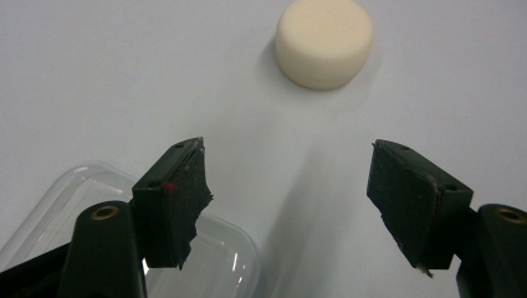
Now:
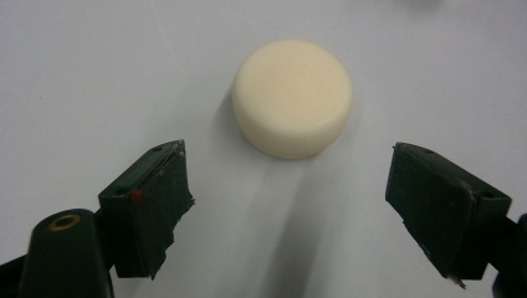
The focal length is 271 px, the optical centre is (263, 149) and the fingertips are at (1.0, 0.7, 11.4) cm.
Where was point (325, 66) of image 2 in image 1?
[351, 10]
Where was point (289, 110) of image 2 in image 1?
[320, 40]
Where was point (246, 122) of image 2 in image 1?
[286, 50]
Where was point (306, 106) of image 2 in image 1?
[334, 38]
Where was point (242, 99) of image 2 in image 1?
[284, 33]
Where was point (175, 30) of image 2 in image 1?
out of view
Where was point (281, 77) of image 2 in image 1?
[315, 18]
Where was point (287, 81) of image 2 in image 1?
[320, 20]
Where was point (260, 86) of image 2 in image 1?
[298, 23]
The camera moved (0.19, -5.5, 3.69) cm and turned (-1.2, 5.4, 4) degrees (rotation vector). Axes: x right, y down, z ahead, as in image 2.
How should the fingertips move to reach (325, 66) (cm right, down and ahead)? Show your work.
In image 1: (351, 10)
Lens distortion: small
With the camera's turn undone = (351, 10) rotated by (1.2, -5.4, -4) degrees = (314, 1)
Shift in y = 1 - 66 = -65 px
Pixels from centre = 1 - 149 = -148 px
Depth = (focal length · move down - pixels from centre · move ahead) / shift = (271 · (-5.5) - (-148) · 3.69) / (-65) = (-1490.5 - (-546.12)) / (-65) = -944.38 / (-65) = 14.5 cm
Right of the camera = (x - centre x) · depth / focal length = (325 - 263) · 14.5 / 271 = 3.3 cm
Down from the camera = (y - centre y) · depth / focal length = (66 - 149) · 14.5 / 271 = -4.4 cm
Offset = (right, down, depth) - fingertips = (3.3, -4.4, 14.5) - (1.0, 0.7, 11.4) = (2.3, -5.1, 3.1) cm
Is that point where the fingertips would close? no
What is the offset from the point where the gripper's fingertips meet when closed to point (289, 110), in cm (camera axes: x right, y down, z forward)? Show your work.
In image 1: (320, 40)
Lens distortion: small
With the camera's turn undone = (320, 40) rotated by (1.2, -5.4, -4) degrees = (286, 32)
Shift in y = 32 - 110 = -78 px
Pixels from centre = 32 - 149 = -117 px
Depth = (focal length · move down - pixels from centre · move ahead) / shift = (271 · (-5.5) - (-117) · 3.69) / (-78) = (-1490.5 - (-431.73)) / (-78) = -1058.77 / (-78) = 13.6 cm
Right of the camera = (x - centre x) · depth / focal length = (289 - 263) · 13.6 / 271 = 1.3 cm
Down from the camera = (y - centre y) · depth / focal length = (110 - 149) · 13.6 / 271 = -2.0 cm
Offset = (right, down, depth) - fingertips = (1.3, -2.0, 13.6) - (1.0, 0.7, 11.4) = (0.3, -2.7, 2.2) cm
Is that point where the fingertips would close? no
